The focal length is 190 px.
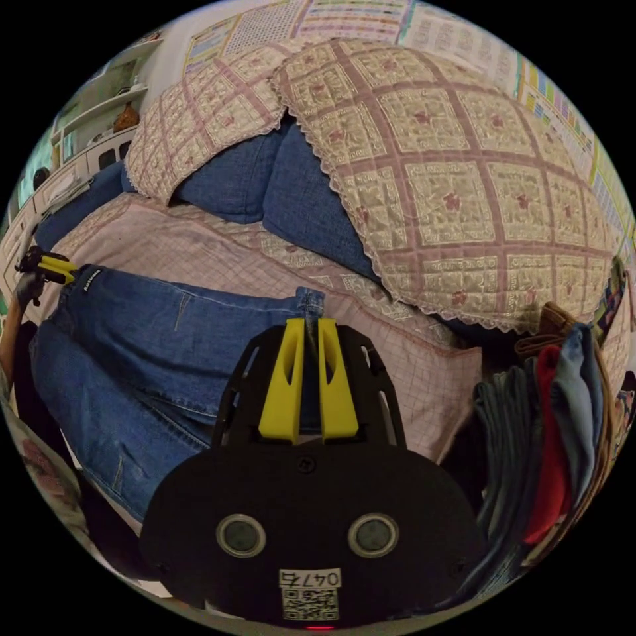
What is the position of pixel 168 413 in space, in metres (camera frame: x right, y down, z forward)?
(-0.197, 0.116, 0.176)

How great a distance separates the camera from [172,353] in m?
0.226

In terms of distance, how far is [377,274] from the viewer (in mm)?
327

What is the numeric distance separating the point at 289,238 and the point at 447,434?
1.660ft

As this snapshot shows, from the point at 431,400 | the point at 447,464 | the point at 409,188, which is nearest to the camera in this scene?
the point at 447,464

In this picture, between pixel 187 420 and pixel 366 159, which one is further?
pixel 366 159

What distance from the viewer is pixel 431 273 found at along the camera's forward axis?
277 mm

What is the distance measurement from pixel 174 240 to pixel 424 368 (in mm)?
627

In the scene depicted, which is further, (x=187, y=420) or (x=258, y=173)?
(x=258, y=173)

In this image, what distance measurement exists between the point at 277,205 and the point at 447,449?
1.850 feet

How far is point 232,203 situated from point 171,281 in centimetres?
26.3

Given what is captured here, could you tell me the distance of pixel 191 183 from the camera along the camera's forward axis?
361 mm

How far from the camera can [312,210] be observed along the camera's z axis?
1.035 ft

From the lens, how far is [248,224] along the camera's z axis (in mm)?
456

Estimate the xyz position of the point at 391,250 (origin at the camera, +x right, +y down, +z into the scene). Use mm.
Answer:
(121, -123, 287)

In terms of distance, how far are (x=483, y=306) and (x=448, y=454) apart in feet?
0.838

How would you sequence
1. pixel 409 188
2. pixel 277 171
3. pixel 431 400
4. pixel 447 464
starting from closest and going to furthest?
pixel 447 464
pixel 409 188
pixel 431 400
pixel 277 171

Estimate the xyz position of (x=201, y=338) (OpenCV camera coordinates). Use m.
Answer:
(-0.181, 0.023, 0.250)

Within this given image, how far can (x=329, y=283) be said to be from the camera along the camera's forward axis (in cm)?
37.8

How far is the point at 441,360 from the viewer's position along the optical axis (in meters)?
0.323

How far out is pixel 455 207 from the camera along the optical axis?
0.698 ft

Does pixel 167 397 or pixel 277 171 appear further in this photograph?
pixel 277 171

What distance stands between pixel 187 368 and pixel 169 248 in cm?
31.9
